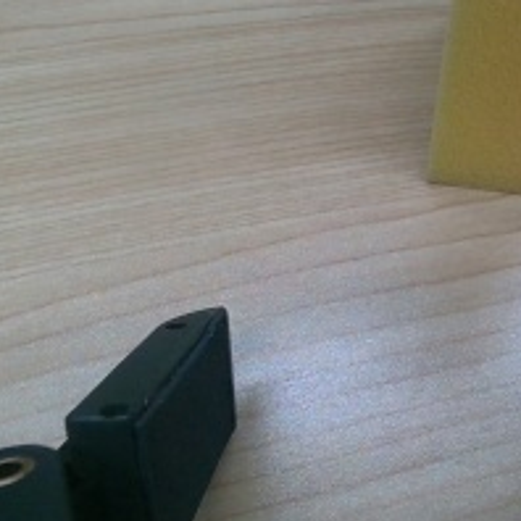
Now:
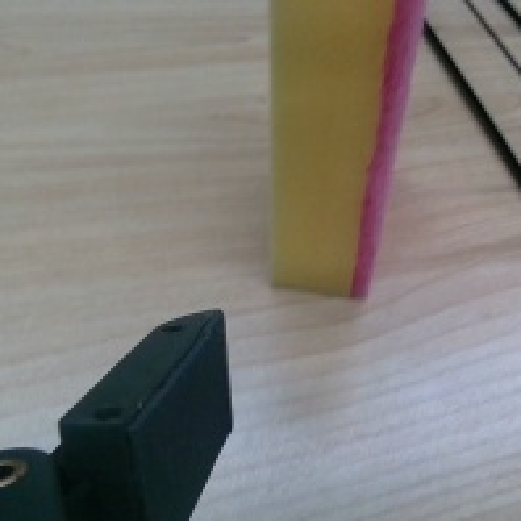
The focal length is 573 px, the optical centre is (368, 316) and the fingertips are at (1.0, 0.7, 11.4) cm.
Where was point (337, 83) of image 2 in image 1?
out of view
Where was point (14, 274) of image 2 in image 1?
[99, 177]
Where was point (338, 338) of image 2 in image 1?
out of view
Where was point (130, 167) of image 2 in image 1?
[230, 39]
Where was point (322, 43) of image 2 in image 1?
out of view
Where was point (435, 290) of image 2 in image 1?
out of view
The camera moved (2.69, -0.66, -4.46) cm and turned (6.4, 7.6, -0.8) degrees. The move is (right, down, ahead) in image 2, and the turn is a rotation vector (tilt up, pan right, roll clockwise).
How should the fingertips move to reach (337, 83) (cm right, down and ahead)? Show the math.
Match in image 1: out of view, so can't triangulate
Depth ≈ 12.6 cm
Right of the camera = (x - centre x) * depth / focal length = (337 - 368) * 12.6 / 573 = -0.7 cm
Down from the camera = (y - centre y) * depth / focal length = (83 - 316) * 12.6 / 573 = -5.1 cm
From the fingertips = (right, down, depth) - fingertips = (-0.7, -5.1, 12.6) - (1.0, 0.7, 11.4) = (-1.7, -5.8, 1.2) cm
Between the fingers? no
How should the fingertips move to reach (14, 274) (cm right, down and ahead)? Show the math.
Match in image 1: (99, 177)
Lens distortion: small
Corrected for the turn = (99, 177) rotated by (-6.4, -7.6, 0.8) degrees = (8, 231)
Disparity in y = 231 - 274 = -43 px
Pixels from centre = 231 - 316 = -85 px
Depth = (focal length * move down - pixels from centre * move ahead) / disparity = (573 * (-0.66) - (-85) * (-4.46)) / (-43) = (-378.18 - 379.1) / (-43) = -757.28 / (-43) = 17.6 cm
Right of the camera = (x - centre x) * depth / focal length = (14 - 368) * 17.6 / 573 = -10.9 cm
Down from the camera = (y - centre y) * depth / focal length = (274 - 316) * 17.6 / 573 = -1.3 cm
From the fingertips = (right, down, depth) - fingertips = (-10.9, -1.3, 17.6) - (1.0, 0.7, 11.4) = (-11.9, -2.0, 6.2) cm
Between the fingers? no
